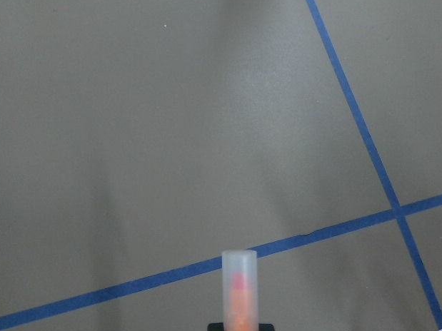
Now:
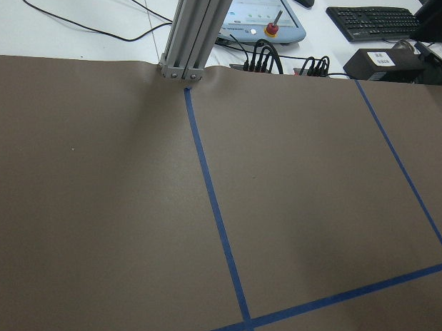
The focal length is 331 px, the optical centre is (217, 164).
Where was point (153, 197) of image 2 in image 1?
[266, 73]
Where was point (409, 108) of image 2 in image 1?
out of view
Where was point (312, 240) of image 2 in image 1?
out of view
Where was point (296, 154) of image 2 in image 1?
out of view
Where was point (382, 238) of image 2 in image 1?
out of view
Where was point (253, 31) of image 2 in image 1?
out of view
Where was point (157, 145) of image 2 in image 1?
[261, 10]
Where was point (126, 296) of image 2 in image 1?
[253, 185]
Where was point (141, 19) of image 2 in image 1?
out of view
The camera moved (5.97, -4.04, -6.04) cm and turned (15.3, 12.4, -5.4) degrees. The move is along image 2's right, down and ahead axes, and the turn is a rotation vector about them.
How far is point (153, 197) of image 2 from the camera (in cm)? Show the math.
Match in image 1: (266, 73)
Lens distortion: small
Without the rotation = (266, 73) rotated by (-15.3, -12.4, 5.4) degrees = (197, 166)
Parallax in x = 197 − 153 = 44 px
Pixels from centre = 197 − 217 = -20 px
Depth = (focal length × move right − pixels from centre × move ahead) / parallax = (331 × 5.97 − (-20) × (-6.04)) / 44 = (1976.07 − 120.8) / 44 = 1855.27 / 44 = 42.2 cm
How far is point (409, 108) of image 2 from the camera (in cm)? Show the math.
Match in image 1: out of view, so can't triangulate
Depth ≈ 73.8 cm
